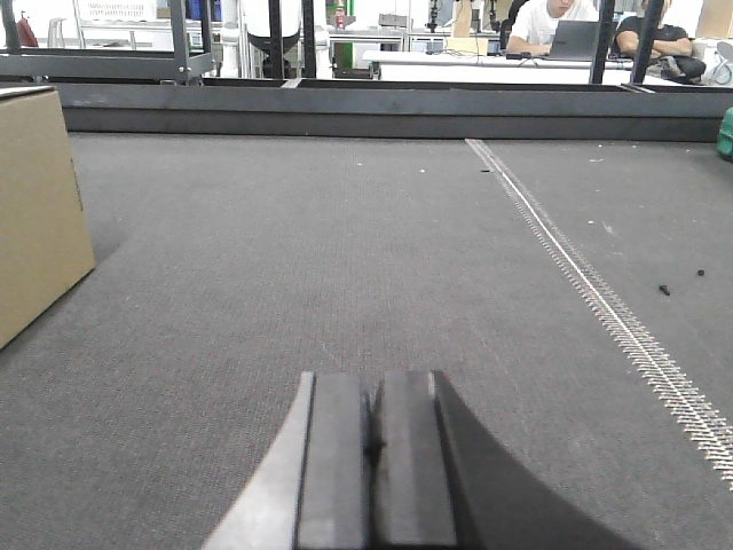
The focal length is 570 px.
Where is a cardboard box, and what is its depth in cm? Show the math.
Pixel: (34, 205)
Opposite edges: (48, 87), (48, 307)
Size in the image = 307 - 87 = 220 px
Actual size: about 16.4 cm
Distance from the camera = focal length * actual size / size in the image = 570 * 16.4 / 220 = 42.5 cm
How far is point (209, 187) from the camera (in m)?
0.724
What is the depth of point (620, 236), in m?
0.583
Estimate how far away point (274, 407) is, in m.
0.335
